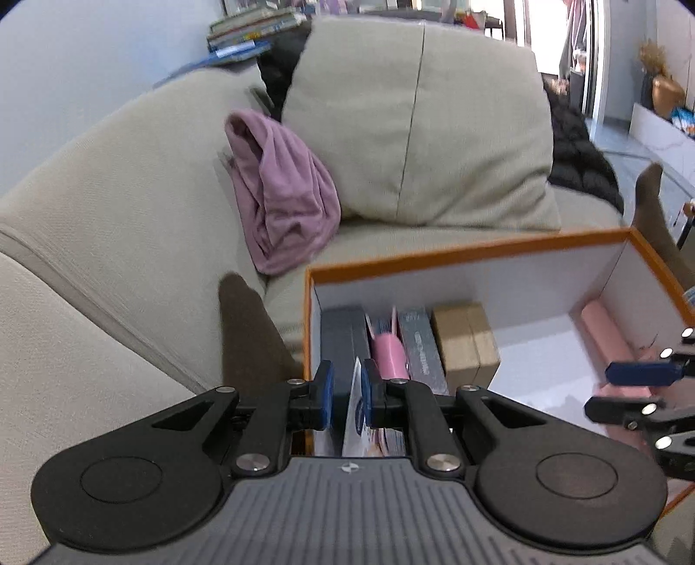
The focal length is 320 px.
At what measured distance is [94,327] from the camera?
7.54 inches

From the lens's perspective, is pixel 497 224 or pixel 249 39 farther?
pixel 249 39

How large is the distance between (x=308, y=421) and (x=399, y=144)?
38.1 centimetres

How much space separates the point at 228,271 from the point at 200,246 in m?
0.048

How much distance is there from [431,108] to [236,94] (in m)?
0.361

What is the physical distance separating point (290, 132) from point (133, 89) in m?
0.432

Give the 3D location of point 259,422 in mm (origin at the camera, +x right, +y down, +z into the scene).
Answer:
(-23, 32, 73)

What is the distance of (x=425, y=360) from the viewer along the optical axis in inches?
8.67

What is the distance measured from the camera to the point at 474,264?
226 millimetres

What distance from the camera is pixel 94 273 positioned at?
206 mm

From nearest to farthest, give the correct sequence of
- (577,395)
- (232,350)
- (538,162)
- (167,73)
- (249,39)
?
1. (577,395)
2. (232,350)
3. (538,162)
4. (167,73)
5. (249,39)

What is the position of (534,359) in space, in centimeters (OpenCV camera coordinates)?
(16.8, 6.3, 26.3)

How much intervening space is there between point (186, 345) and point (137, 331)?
5.3 centimetres

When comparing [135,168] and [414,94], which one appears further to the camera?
[414,94]

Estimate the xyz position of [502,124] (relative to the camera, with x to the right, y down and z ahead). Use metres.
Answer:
(0.207, -0.232, 0.373)

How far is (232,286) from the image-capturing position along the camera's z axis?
33.6cm

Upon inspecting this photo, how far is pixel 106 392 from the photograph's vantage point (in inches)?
7.06

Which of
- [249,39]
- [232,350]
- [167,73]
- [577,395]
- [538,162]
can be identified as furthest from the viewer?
[249,39]

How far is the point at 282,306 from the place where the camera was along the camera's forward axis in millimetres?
382

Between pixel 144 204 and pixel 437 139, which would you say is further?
pixel 437 139

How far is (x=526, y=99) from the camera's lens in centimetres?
37.8

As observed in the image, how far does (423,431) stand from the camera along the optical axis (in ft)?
0.233

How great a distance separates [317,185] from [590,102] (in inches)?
116.45
